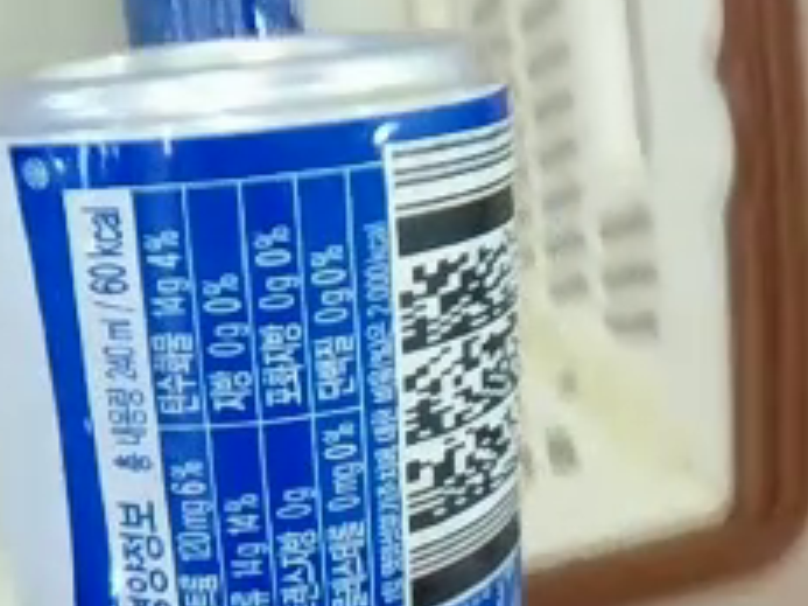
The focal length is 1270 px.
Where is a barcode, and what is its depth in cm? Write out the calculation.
Position in the image: (456, 373)
Opposite edges: (450, 139), (466, 594)
Size in pixels = sqrt((466 - 450)**2 + (594 - 139)**2) = 455 px
True size ~ 4.0 cm
Distance = focal length * true size / size in pixels = 1270 * 4.0 / 455 = 11.2 cm
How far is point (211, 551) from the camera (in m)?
0.103
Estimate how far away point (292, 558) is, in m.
0.103
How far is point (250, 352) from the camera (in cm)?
9.8
